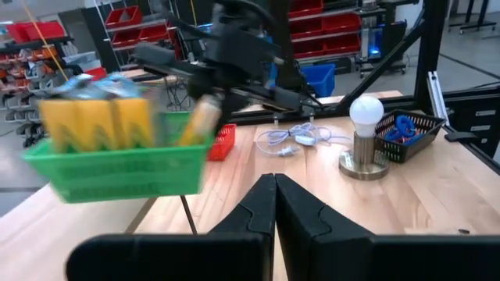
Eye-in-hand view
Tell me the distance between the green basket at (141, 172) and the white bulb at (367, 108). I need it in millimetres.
397

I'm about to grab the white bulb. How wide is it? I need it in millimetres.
56

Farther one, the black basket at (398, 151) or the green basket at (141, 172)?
black basket

